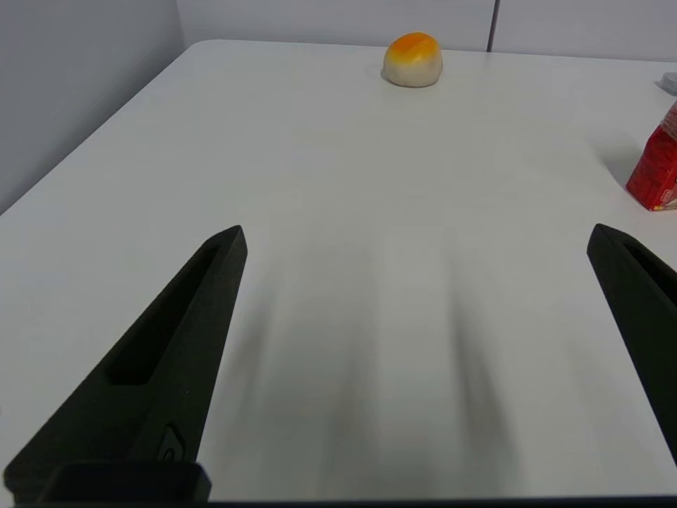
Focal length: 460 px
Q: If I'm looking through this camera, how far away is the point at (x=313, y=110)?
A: 17.1 in
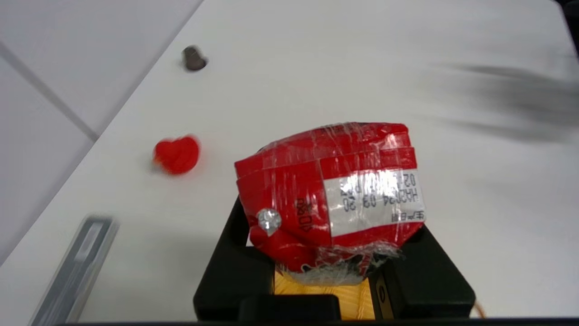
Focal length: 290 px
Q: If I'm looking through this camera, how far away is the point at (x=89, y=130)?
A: 15.3 in
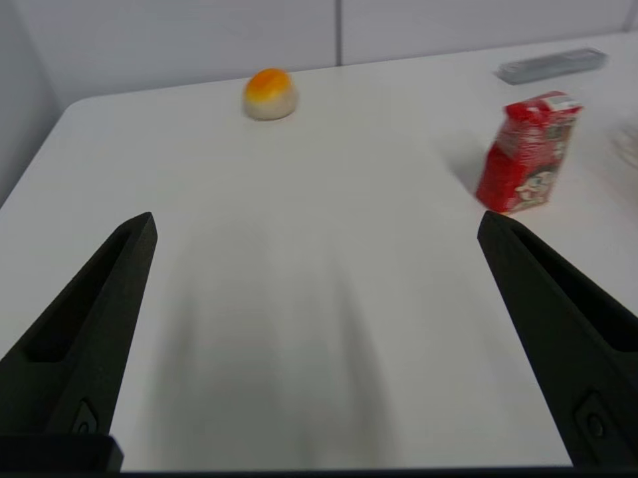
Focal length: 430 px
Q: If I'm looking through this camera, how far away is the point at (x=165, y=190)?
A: 15.6 in
